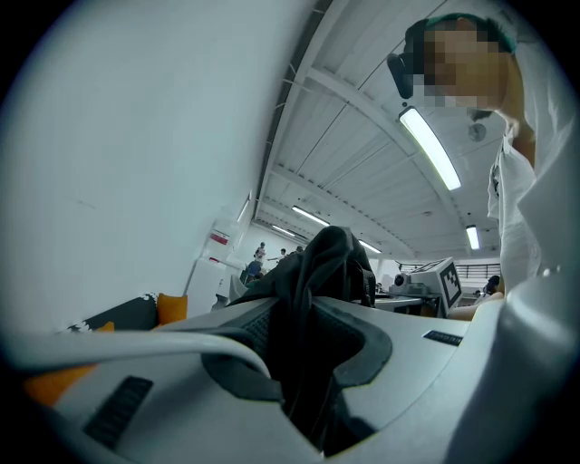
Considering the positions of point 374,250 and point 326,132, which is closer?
point 326,132

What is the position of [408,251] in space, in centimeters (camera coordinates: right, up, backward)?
(401.4, -68.0, -382.3)

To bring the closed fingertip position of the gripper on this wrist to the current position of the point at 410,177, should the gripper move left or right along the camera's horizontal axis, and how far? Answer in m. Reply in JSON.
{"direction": "right", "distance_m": 1.832}

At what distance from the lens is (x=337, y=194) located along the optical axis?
114.31 inches

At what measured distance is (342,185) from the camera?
100.53 inches

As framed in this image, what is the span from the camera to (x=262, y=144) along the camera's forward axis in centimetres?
179.1

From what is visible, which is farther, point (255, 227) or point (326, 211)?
point (255, 227)

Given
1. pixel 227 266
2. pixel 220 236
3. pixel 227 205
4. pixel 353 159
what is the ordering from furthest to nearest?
pixel 227 266
pixel 353 159
pixel 227 205
pixel 220 236

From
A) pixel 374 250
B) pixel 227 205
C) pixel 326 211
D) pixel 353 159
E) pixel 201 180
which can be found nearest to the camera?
pixel 201 180

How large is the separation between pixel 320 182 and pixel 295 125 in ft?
4.294

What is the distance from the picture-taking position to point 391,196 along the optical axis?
2229 mm

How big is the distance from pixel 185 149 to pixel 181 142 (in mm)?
46

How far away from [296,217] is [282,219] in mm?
791

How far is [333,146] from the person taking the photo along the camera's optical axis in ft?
5.836

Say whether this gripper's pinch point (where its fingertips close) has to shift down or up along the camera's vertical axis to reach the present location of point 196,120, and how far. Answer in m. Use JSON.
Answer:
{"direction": "up", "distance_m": 0.534}

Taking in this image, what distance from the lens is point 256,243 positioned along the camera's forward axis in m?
5.297

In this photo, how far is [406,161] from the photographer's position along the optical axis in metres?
1.444

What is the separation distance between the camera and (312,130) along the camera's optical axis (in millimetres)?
1642

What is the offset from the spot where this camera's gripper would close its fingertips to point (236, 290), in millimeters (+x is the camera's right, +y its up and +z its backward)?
(-573, -560, -1194)

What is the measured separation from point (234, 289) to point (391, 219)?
3584 mm

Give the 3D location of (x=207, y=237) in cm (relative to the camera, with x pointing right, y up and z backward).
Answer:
(-87.0, -6.4, -128.1)

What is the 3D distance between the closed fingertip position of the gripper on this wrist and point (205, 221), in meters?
1.261

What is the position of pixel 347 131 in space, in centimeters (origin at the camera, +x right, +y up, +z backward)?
(73.2, 130.3, -147.1)

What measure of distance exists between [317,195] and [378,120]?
75.59 inches

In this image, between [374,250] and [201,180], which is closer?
[201,180]

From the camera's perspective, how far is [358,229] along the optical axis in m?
4.101

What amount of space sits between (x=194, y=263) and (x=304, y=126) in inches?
85.13
